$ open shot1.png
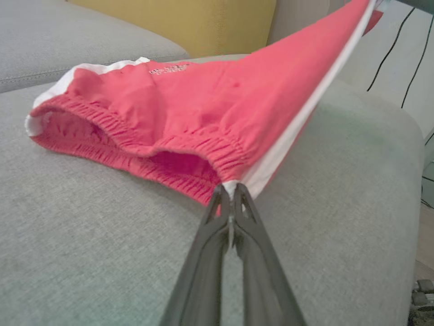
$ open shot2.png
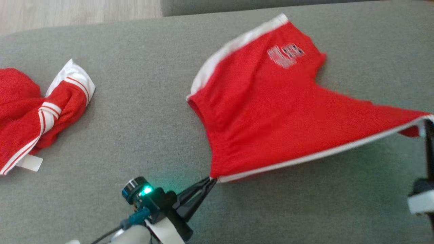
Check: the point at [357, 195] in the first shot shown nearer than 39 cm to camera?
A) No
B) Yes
B
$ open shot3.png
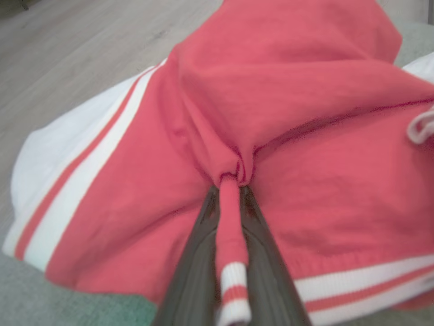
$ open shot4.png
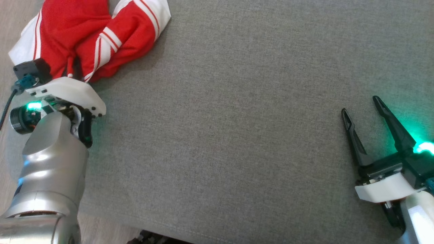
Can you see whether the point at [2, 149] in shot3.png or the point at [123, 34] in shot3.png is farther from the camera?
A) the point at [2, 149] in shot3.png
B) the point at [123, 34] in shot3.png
B
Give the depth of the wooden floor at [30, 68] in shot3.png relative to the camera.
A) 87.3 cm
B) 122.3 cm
A
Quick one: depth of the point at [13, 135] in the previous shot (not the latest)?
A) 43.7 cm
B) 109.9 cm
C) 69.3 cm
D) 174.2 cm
C
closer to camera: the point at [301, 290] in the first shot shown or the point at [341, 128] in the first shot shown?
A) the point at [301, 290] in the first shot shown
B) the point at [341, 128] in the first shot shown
A
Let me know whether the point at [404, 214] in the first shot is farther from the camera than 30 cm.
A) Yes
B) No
B
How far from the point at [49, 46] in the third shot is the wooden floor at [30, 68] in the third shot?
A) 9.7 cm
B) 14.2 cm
B
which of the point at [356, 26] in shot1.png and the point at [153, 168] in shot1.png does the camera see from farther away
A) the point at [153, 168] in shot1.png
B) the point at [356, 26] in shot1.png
B
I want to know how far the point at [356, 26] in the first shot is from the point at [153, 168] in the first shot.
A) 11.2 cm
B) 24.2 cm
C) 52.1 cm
B
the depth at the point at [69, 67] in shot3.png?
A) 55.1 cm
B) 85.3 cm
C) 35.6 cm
B
